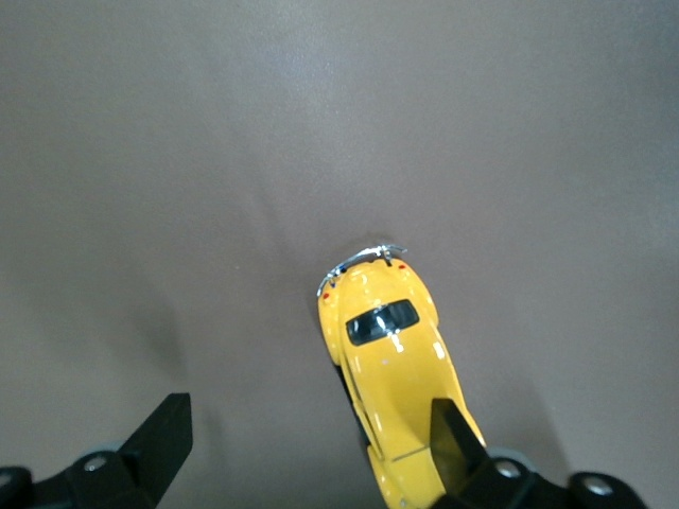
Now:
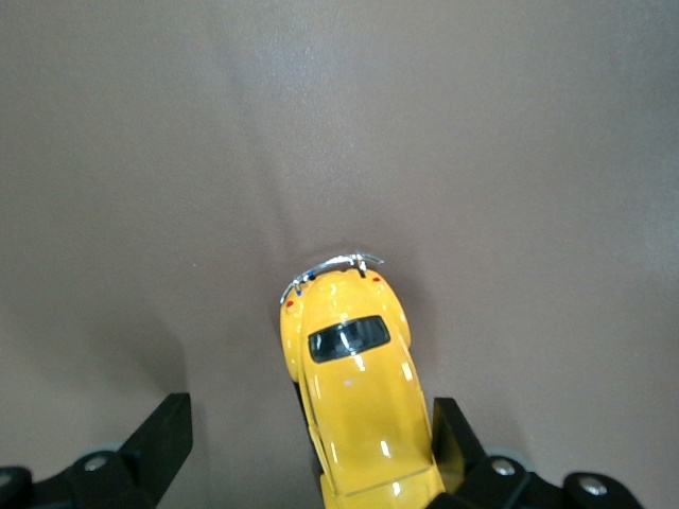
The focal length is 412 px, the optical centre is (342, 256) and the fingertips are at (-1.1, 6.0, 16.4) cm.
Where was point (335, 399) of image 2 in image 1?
[375, 376]
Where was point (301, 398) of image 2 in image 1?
[344, 378]
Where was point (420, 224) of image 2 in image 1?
[439, 216]
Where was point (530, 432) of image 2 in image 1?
[553, 404]
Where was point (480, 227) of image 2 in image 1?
[494, 217]
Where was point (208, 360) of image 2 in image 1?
[251, 350]
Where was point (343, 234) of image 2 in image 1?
[368, 230]
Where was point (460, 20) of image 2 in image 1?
[466, 27]
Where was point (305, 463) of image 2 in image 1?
[351, 438]
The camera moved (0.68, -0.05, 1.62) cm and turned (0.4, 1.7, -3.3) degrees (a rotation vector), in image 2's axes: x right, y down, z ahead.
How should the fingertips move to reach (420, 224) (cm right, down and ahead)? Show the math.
Match in image 1: (439, 216)
Lens distortion: small
With the camera's turn undone = (439, 216) rotated by (-0.4, -1.7, 3.3) degrees = (428, 224)
Shift in x = 428 − 420 = 8 px, too small to triangulate
Depth ≈ 16.7 cm
Right of the camera = (x − centre x) × depth / focal length = (420 − 342) × 16.7 / 412 = 3.2 cm
Down from the camera = (y − centre y) × depth / focal length = (224 − 256) × 16.7 / 412 = -1.3 cm
From the fingertips = (right, down, depth) − fingertips = (3.2, -1.3, 16.7) − (-1.1, 6.0, 16.4) = (4.3, -7.3, 0.3) cm
Would the fingertips close on that exact spot? no
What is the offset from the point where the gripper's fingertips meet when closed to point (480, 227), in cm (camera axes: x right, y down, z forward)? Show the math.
Match in image 1: (494, 217)
Lens distortion: small
With the camera's turn undone = (494, 217) rotated by (-0.4, -1.7, 3.3) degrees = (482, 229)
Shift in x = 482 − 480 = 2 px, too small to triangulate
Depth ≈ 16.9 cm
Right of the camera = (x − centre x) × depth / focal length = (480 − 342) × 16.9 / 412 = 5.7 cm
Down from the camera = (y − centre y) × depth / focal length = (227 − 256) × 16.9 / 412 = -1.2 cm
From the fingertips = (right, down, depth) − fingertips = (5.7, -1.2, 16.9) − (-1.1, 6.0, 16.4) = (6.8, -7.2, 0.5) cm
Would the fingertips close on that exact spot? no
